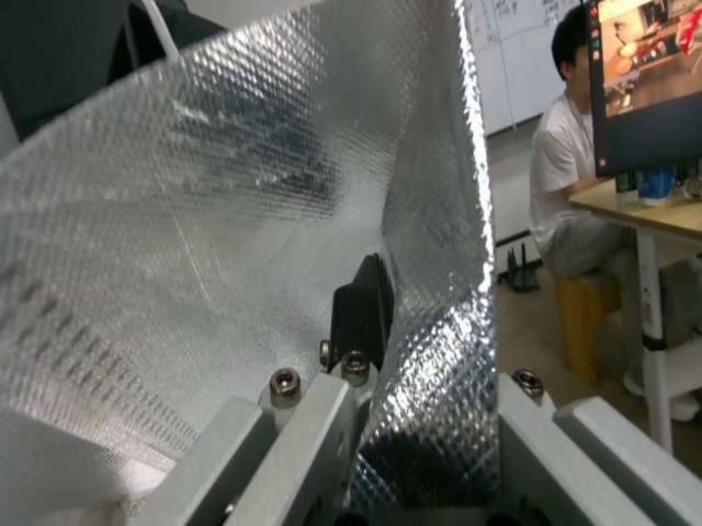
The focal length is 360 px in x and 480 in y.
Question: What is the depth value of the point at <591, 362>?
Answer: From where the picture was taken, the point at <591, 362> is about 1.63 m away.

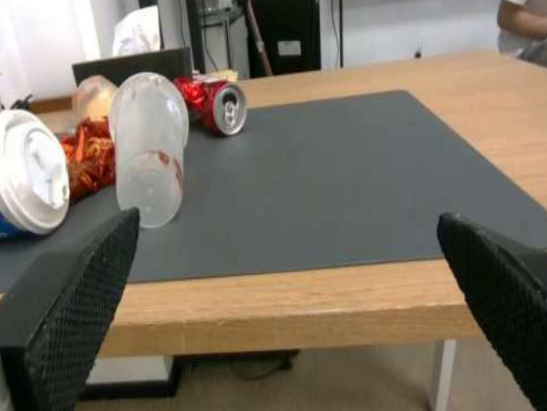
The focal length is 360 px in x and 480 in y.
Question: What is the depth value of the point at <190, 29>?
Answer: From where the picture was taken, the point at <190, 29> is about 1.39 m away.

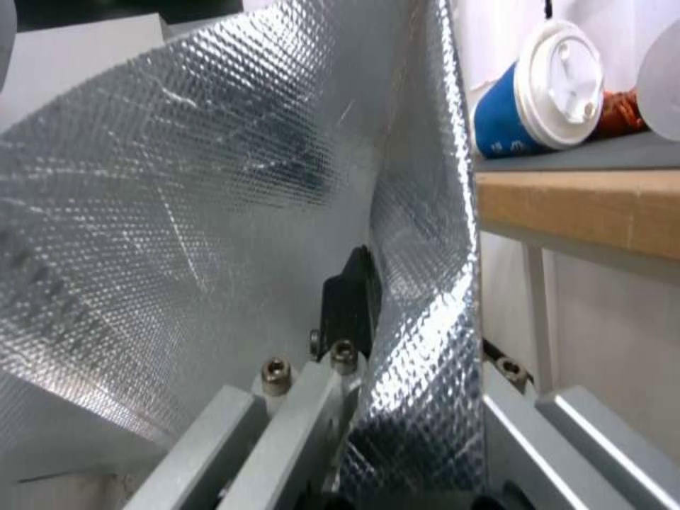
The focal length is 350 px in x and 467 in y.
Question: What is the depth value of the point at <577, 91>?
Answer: From where the picture was taken, the point at <577, 91> is about 0.30 m away.

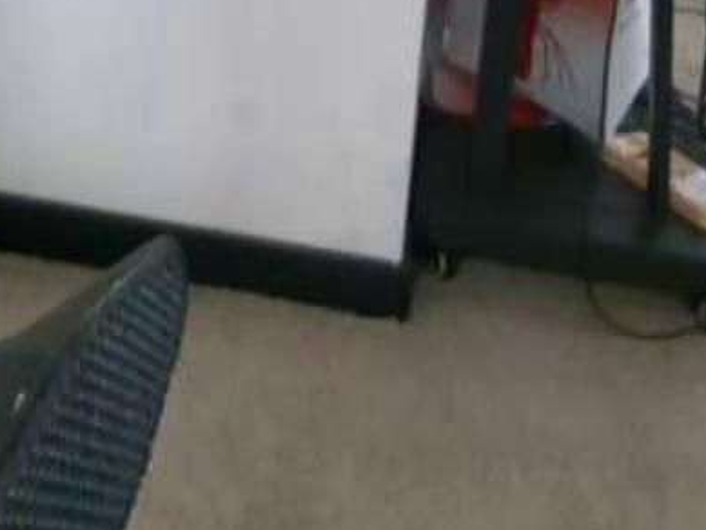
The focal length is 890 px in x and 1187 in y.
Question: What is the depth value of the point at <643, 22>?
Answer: From where the picture was taken, the point at <643, 22> is about 0.97 m away.

